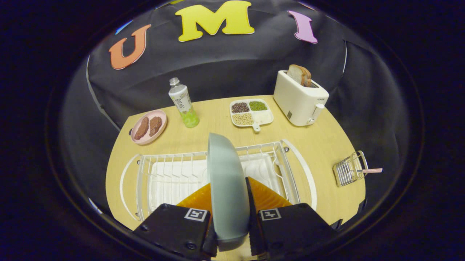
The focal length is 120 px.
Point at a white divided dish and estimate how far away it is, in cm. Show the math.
Position in the image: (251, 113)
Opposite edges: (230, 117), (272, 114)
Apparent size = sqrt((272 - 230)^2 + (117 - 114)^2) = 42 px
Real size: about 17.4 cm
Distance from the camera = focal length * real size / apparent size = 120 * 17.4 / 42 = 49.7 cm
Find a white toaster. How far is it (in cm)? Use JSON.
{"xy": [299, 98], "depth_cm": 32.8}
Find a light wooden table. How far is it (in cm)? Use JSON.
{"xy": [319, 145], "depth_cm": 37.4}
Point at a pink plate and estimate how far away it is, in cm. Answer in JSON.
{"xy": [149, 127], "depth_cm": 42.6}
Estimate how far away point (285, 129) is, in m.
0.43
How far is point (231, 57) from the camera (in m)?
0.43
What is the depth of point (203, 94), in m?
0.58
